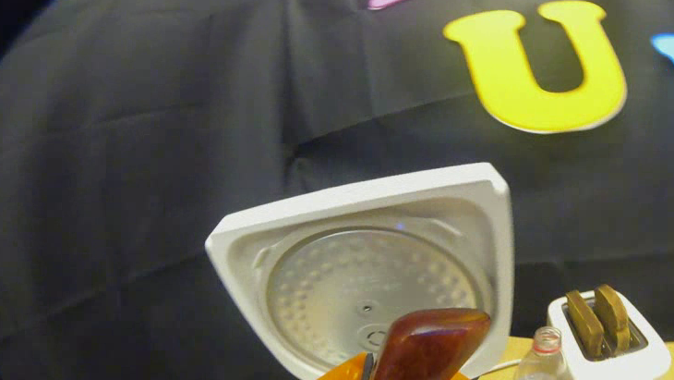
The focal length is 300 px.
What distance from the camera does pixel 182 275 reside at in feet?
2.37

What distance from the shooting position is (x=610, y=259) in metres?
0.34

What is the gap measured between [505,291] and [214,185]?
78.0 centimetres

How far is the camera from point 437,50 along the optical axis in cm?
54.8

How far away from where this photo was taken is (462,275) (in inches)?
7.26

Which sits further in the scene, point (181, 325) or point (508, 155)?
point (181, 325)

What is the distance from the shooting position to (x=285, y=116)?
80.0 centimetres

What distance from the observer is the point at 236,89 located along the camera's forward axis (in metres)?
0.79

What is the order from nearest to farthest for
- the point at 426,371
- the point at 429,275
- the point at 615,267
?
the point at 426,371 < the point at 429,275 < the point at 615,267

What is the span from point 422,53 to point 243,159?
21.77 inches

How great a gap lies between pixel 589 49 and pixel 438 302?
1.796 feet

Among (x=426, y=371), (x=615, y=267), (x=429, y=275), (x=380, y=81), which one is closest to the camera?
(x=426, y=371)

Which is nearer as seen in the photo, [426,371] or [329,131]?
[426,371]

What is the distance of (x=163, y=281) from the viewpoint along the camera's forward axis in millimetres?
693

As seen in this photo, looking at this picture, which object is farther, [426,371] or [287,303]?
[287,303]

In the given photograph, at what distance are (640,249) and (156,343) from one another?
3.893 feet

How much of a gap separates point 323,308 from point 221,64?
883 millimetres

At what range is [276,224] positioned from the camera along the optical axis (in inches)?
7.52

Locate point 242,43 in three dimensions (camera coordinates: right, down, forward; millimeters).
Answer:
(-306, -510, 777)

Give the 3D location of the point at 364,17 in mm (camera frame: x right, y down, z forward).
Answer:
(46, -532, 674)

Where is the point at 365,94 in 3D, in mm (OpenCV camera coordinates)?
(60, -264, 689)

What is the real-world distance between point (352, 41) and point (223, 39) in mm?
434

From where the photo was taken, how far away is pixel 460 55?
512 mm
